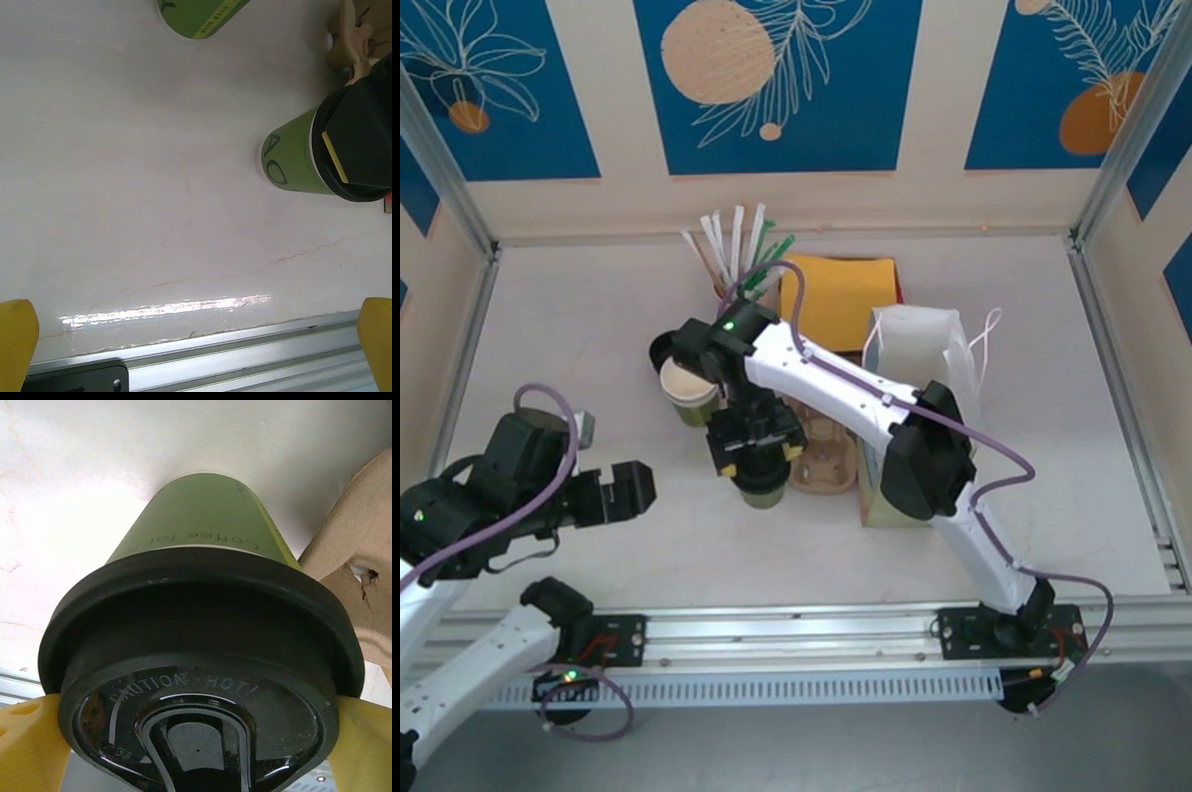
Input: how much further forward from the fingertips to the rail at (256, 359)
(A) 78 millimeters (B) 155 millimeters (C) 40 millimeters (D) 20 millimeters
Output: B
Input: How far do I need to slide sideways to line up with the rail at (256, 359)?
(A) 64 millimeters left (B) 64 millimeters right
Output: B
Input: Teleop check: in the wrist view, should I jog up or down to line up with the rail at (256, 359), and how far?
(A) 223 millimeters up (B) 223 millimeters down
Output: B
